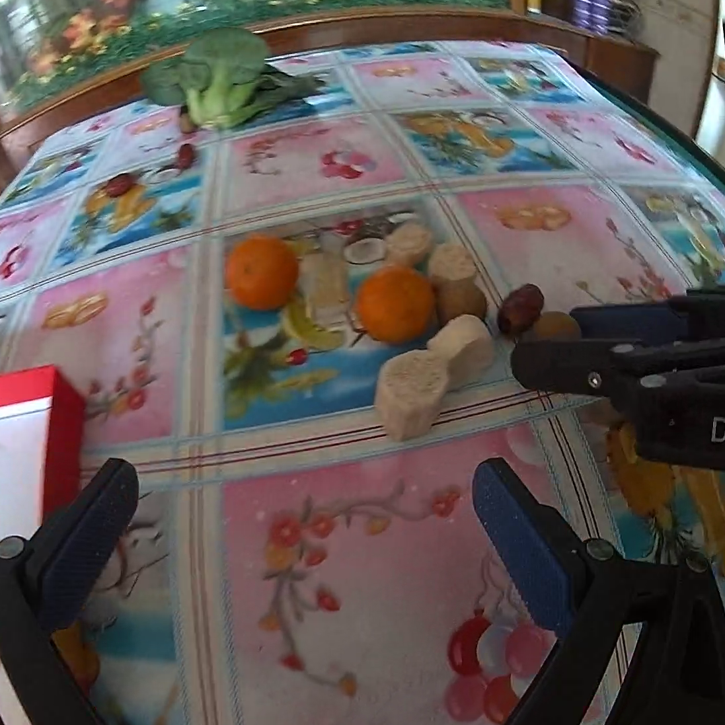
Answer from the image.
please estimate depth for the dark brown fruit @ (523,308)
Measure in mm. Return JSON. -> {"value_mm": 155}
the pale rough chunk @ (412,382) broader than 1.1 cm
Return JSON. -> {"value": true}
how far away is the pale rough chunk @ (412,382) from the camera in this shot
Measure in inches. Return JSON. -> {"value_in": 5.3}
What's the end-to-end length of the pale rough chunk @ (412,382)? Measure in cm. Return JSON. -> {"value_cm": 3.3}
